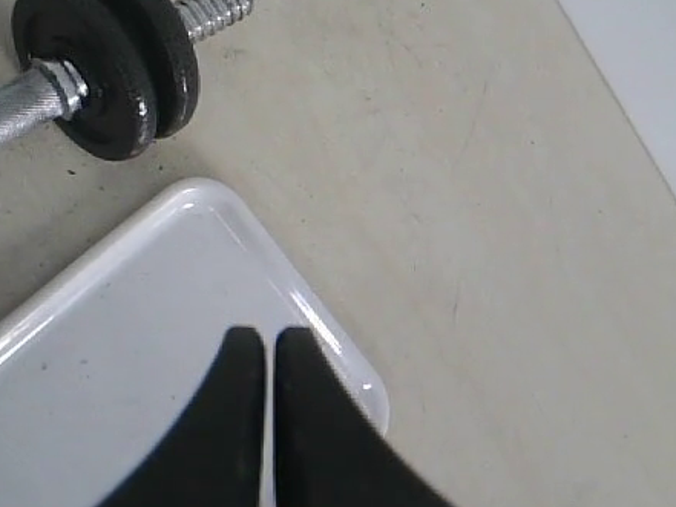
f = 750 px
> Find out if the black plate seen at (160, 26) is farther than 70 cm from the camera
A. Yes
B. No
B
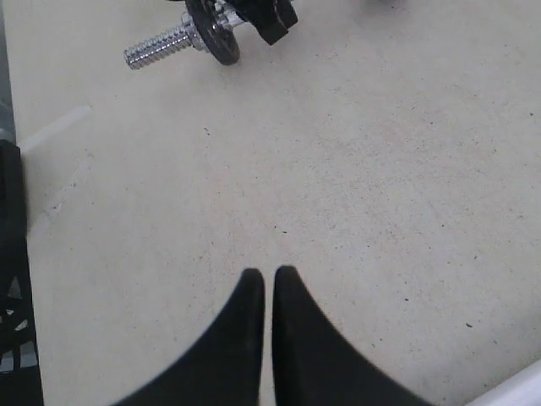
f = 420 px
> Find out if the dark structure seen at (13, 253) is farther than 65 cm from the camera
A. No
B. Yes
A
